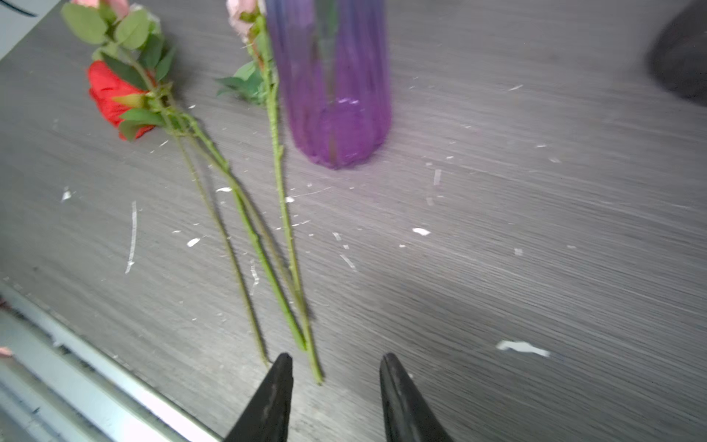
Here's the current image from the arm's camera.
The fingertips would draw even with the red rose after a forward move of 25.8 centimetres.
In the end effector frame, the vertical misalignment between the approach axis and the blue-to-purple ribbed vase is 9.9 centimetres up.
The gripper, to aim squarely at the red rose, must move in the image up.
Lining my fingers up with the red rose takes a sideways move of 25.6 centimetres left.
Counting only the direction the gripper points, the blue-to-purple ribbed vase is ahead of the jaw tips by 14.3 centimetres.
